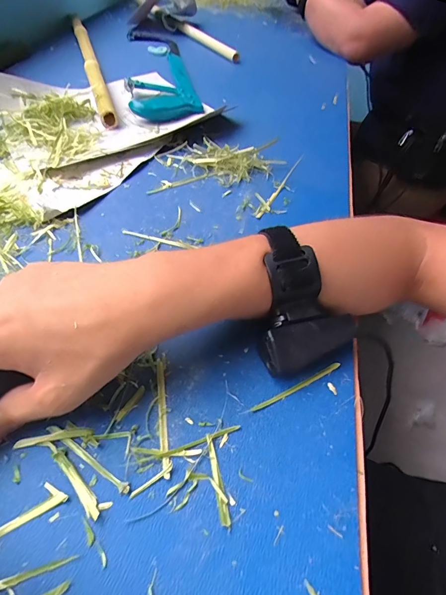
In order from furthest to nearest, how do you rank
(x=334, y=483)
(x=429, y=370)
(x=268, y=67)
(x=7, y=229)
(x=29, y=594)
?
1. (x=429, y=370)
2. (x=268, y=67)
3. (x=7, y=229)
4. (x=334, y=483)
5. (x=29, y=594)

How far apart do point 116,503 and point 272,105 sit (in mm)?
750

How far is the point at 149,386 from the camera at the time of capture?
0.259 metres

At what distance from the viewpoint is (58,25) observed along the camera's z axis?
0.740 metres

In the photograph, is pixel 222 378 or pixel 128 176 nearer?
pixel 222 378

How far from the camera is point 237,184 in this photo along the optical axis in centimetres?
43.4

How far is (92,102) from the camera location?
527 mm

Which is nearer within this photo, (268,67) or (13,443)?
(13,443)

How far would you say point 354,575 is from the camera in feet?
0.645

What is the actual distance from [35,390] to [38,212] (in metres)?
0.215

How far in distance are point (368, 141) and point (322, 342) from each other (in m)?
0.903

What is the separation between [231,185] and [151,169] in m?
0.101

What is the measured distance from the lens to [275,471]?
229 millimetres

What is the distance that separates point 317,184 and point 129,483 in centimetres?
55.2

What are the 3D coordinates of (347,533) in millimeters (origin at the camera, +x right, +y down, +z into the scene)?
(71, 135, 210)

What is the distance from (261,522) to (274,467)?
32 mm

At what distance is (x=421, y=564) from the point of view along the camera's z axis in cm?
40.6

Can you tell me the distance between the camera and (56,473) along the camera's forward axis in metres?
0.218

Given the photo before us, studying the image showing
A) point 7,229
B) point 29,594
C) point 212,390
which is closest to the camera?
point 29,594

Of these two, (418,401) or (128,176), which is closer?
(128,176)

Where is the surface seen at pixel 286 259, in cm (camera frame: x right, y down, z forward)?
(4.4, -2.6, 25.2)

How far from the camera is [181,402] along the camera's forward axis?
0.835ft

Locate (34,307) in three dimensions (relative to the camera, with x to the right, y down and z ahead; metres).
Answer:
(-0.107, 0.006, 0.209)
